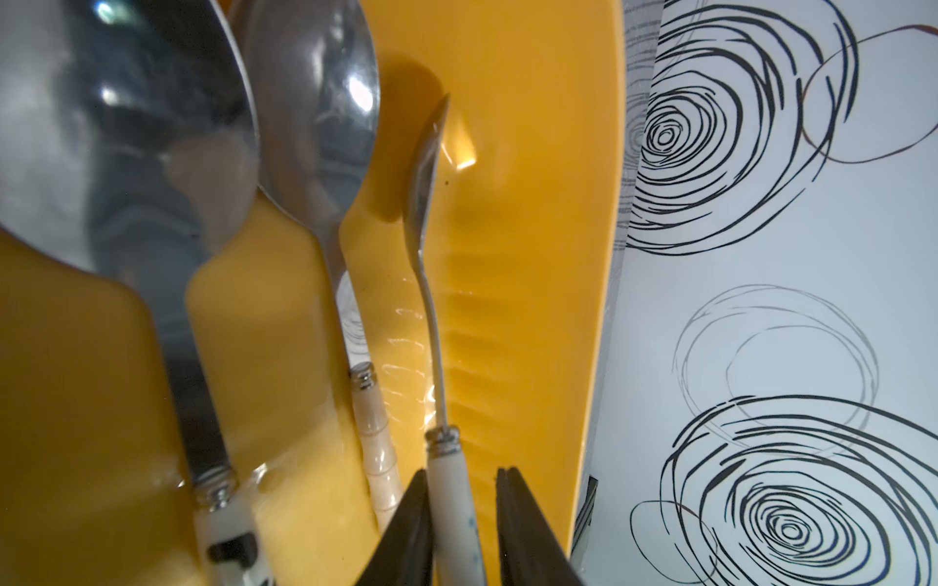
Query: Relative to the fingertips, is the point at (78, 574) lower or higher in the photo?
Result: The point at (78, 574) is lower in the photo.
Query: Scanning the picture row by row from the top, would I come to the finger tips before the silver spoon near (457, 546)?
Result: Yes.
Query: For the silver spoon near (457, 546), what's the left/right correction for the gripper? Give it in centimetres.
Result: In the left-right direction, the silver spoon near (457, 546) is displaced from the claw by 0.2 centimeters to the left.
